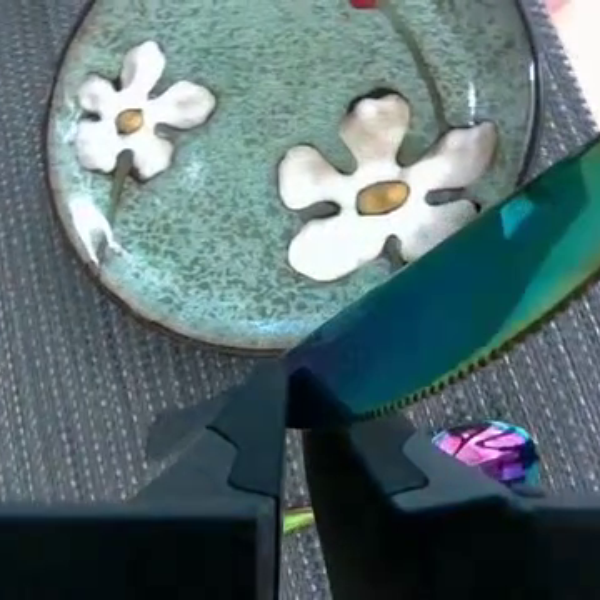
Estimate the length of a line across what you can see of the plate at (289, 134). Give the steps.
Actual size ~ 18.8 cm
Edge pixels: (49, 175), (519, 175)
Apparent size = 519 - 49 = 470 px
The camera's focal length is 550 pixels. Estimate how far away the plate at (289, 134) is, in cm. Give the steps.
Distance = focal length * actual size / apparent size = 550 * 18.8 / 470 = 22.0 cm
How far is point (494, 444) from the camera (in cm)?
20.0
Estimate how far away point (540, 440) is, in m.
0.20
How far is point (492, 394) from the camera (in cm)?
21.0
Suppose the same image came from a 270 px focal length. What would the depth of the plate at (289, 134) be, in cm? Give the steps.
Distance = focal length * actual size / apparent size = 270 * 18.8 / 470 = 10.8 cm
